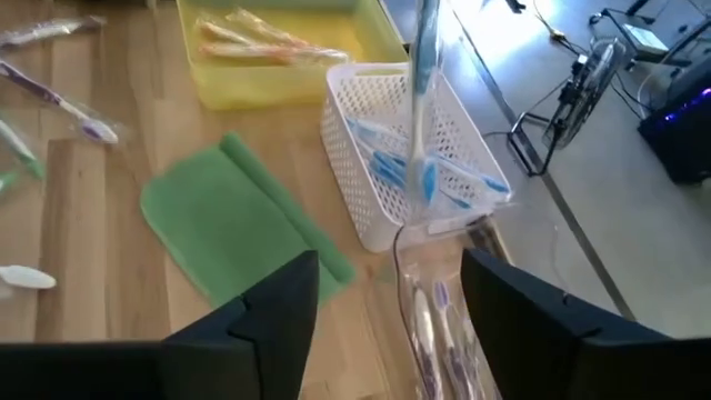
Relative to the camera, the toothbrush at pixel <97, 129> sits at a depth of 13.4 inches.
